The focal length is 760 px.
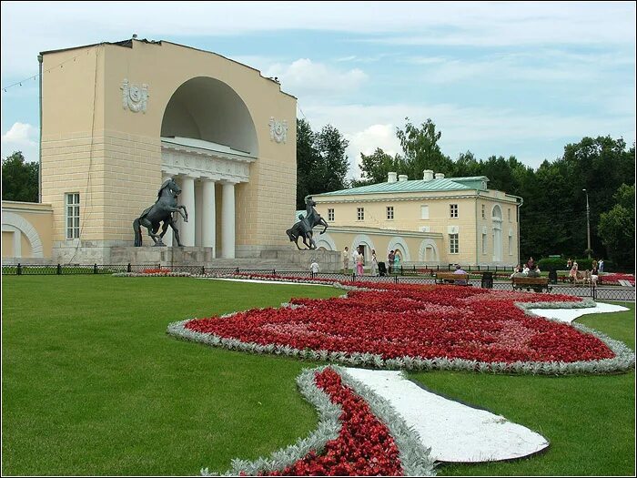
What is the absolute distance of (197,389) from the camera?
8.46 meters

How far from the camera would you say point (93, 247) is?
3344 cm

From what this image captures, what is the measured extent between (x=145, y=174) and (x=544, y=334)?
86.3ft

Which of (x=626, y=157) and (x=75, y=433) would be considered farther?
(x=626, y=157)

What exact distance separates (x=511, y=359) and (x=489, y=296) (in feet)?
38.5

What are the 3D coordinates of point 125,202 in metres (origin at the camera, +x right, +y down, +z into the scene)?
(-8.78, -1.65, 34.66)

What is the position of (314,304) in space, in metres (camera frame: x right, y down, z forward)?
(-0.09, 1.50, 17.52)

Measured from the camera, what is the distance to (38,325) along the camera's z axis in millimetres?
11766

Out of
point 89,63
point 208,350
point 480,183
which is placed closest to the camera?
point 208,350

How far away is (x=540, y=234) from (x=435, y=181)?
16946 millimetres

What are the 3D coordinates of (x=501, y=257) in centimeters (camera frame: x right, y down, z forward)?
(1541, 153, 6412)

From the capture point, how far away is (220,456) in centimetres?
643

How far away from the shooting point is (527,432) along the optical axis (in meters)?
7.48

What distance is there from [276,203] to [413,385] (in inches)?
1407

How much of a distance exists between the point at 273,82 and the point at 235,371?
121 ft

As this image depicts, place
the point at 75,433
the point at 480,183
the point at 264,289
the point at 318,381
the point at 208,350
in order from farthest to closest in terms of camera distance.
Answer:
the point at 480,183 > the point at 264,289 > the point at 208,350 > the point at 318,381 > the point at 75,433

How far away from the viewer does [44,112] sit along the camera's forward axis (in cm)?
3478

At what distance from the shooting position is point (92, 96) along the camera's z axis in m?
33.6

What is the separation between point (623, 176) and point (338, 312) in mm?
62781

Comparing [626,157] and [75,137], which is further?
[626,157]

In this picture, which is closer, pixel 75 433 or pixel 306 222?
pixel 75 433

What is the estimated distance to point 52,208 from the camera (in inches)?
1359

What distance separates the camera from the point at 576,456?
6.88 m
